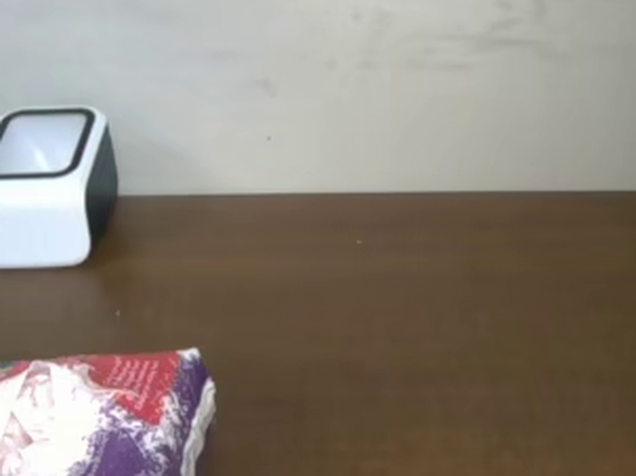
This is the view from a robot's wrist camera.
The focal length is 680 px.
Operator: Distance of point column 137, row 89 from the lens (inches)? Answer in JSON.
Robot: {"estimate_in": 24}
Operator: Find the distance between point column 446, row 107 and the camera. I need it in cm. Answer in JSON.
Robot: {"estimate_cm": 60}
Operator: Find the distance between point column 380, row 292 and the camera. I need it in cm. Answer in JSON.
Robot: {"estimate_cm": 48}
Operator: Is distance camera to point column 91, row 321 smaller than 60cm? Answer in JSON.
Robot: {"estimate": true}
